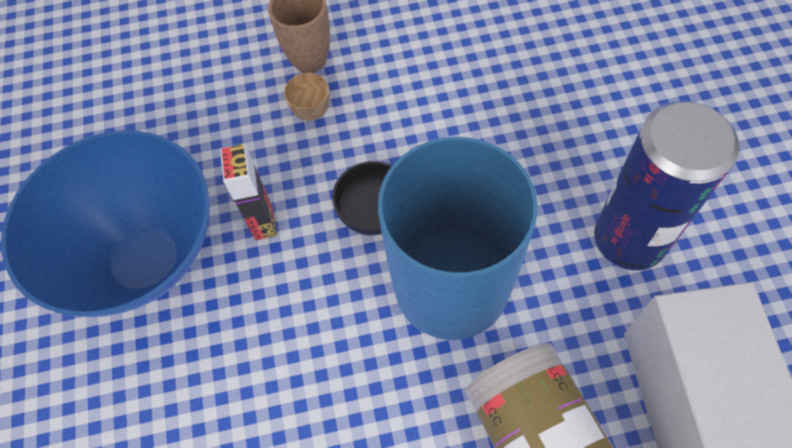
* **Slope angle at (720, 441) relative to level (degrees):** 0°
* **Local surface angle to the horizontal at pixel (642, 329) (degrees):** 90°
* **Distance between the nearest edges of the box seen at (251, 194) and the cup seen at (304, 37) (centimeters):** 12.1 cm
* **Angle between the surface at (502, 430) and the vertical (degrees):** 34°
